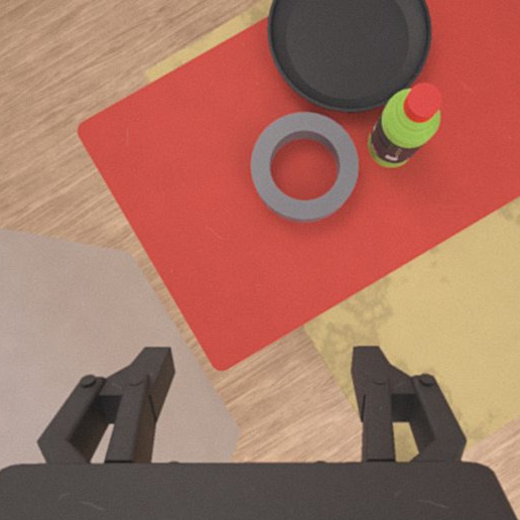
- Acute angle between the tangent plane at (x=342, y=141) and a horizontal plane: 0 degrees
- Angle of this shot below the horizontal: 85 degrees
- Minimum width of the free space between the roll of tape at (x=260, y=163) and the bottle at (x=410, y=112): 2.0 cm
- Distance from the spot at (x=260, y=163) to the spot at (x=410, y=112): 16.0 cm
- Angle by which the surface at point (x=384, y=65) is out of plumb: 90 degrees
